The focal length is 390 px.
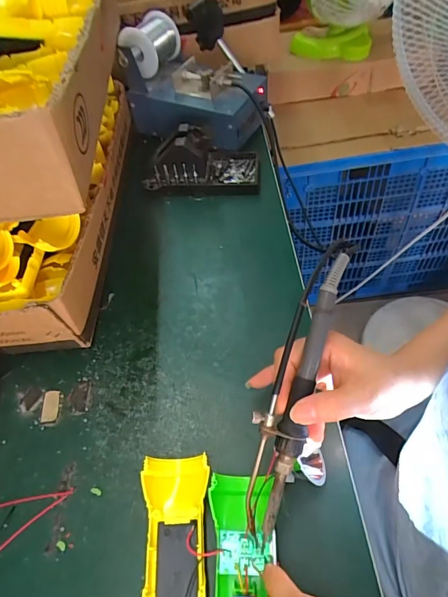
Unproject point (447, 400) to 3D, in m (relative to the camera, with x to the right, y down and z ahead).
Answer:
(0.128, 0.058, 0.226)

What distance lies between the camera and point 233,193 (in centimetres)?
52.8

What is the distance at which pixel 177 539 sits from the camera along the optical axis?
29.5 cm

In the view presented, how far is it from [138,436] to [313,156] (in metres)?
0.791

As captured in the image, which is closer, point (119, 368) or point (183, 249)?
point (119, 368)

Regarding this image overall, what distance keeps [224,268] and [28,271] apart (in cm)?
20.5

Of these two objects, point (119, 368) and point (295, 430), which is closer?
point (295, 430)

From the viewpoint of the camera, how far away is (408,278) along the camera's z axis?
1209 millimetres

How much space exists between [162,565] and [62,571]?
0.078 m

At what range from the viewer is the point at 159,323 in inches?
16.47

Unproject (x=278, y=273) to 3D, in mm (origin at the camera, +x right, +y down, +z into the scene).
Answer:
(64, -29, 458)

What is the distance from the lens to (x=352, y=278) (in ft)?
3.820

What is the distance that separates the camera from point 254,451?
1.106 feet

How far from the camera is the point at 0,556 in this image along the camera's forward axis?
0.303 m

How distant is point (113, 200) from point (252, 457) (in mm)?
337

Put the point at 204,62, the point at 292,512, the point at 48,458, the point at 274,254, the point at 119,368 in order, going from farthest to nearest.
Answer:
the point at 204,62, the point at 274,254, the point at 119,368, the point at 48,458, the point at 292,512

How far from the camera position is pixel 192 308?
0.428 metres

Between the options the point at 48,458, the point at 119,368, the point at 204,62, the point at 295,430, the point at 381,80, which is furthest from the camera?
the point at 381,80

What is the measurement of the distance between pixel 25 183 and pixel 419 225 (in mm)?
1016

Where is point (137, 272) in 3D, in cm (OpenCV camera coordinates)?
(-10.3, -3.1, 46.6)

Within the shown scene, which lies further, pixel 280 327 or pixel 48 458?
pixel 280 327

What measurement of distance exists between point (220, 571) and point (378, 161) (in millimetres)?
842

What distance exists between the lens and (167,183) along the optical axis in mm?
531
